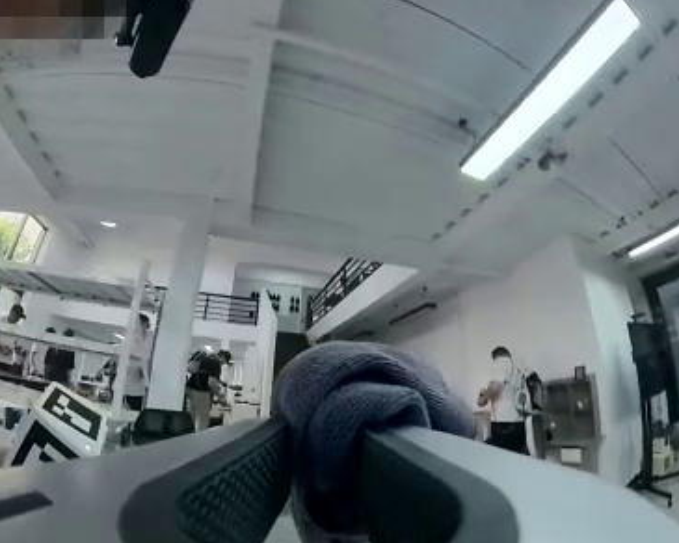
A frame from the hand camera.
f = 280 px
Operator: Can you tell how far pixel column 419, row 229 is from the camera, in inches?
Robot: 112.5 in.
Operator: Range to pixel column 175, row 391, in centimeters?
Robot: 175.3 cm or so.
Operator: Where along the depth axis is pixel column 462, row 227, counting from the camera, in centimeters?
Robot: Approximately 262.5 cm.
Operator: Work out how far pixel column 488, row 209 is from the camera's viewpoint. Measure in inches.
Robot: Approximately 91.2 in.
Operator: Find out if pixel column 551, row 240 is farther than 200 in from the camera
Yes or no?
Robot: No.
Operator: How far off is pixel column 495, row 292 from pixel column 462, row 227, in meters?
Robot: They're about 1.459 m apart.
